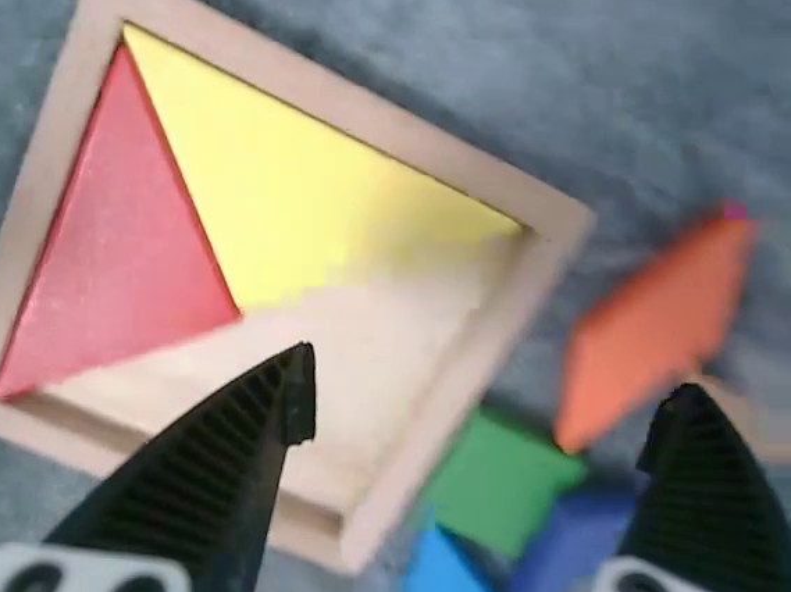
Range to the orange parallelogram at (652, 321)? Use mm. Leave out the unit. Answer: 154
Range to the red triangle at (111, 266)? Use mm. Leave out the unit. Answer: 152
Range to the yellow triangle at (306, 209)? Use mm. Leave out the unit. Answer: 146
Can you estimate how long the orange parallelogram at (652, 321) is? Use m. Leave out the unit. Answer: 0.061
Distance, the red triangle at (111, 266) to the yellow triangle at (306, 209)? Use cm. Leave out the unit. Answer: 5.0
